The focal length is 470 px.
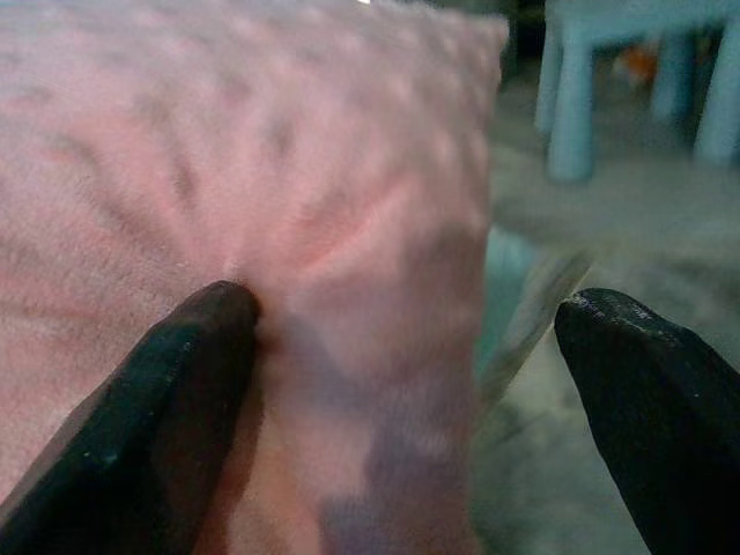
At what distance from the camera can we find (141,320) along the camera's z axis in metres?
0.096

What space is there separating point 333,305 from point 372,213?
22 mm

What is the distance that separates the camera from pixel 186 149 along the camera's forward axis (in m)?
0.107

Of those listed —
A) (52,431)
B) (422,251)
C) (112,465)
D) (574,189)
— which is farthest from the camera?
(574,189)

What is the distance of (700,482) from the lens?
0.203ft

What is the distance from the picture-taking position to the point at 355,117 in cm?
11.3

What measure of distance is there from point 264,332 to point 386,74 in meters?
0.077

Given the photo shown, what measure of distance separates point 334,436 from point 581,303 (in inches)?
2.17

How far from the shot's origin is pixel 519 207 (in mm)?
860

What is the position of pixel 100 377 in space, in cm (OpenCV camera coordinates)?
(-5.0, 1.9, 8.7)

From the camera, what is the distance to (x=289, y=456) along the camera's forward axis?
0.086 m

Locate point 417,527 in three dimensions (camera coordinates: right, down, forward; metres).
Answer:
(0.008, 0.043, 0.081)

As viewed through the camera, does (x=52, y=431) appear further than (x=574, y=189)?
No

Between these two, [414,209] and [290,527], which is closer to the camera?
[290,527]

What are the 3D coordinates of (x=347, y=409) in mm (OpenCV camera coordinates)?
(-5, 25, 87)

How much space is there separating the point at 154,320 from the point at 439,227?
64 mm

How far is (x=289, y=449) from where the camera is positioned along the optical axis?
0.284 ft

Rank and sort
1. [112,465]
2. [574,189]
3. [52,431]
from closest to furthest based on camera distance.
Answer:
[112,465] < [52,431] < [574,189]

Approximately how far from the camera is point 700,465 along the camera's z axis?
0.062 metres

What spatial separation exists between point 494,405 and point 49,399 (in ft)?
1.813

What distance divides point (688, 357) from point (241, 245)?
0.277 feet

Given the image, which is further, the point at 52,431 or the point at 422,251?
the point at 422,251

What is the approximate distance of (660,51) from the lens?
3.041ft
